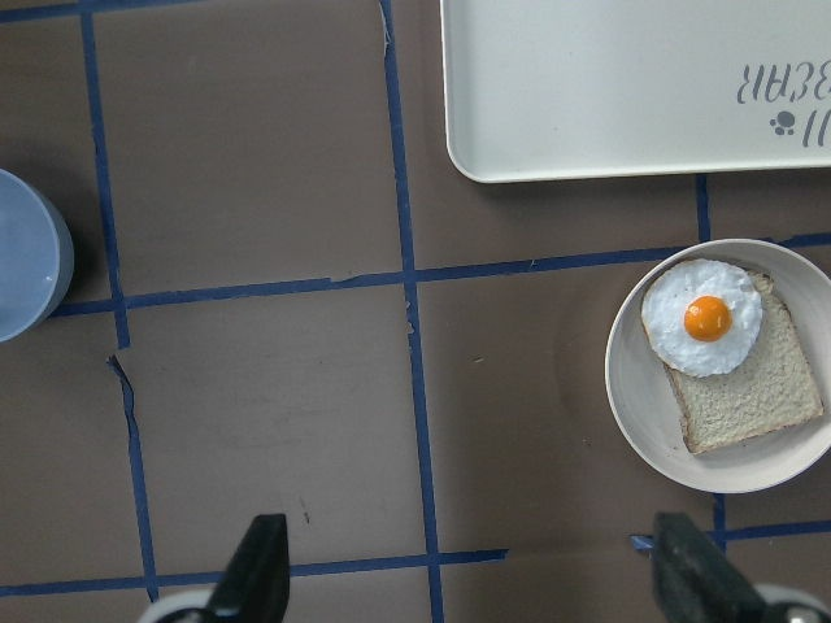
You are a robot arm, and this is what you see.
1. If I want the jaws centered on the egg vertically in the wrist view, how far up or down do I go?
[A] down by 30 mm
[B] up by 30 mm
B
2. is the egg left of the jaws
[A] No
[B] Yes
A
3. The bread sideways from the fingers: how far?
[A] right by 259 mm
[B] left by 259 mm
A
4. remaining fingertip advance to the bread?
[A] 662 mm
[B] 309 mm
B
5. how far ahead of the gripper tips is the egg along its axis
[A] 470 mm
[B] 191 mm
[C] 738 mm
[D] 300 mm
D
